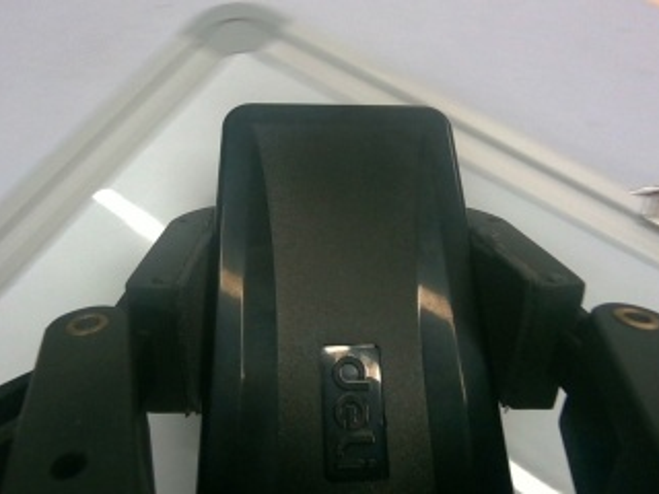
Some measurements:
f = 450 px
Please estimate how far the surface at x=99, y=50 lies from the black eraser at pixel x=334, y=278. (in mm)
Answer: 128 mm or so.
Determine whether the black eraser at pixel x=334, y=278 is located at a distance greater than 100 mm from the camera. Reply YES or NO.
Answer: NO.
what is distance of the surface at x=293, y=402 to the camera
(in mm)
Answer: Maybe 70 mm.
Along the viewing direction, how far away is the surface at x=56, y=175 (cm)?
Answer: Somewhere near 11.8 cm.
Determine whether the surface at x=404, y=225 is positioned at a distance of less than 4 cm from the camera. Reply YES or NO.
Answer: NO.
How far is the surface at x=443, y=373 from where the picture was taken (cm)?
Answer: 7.3 cm.
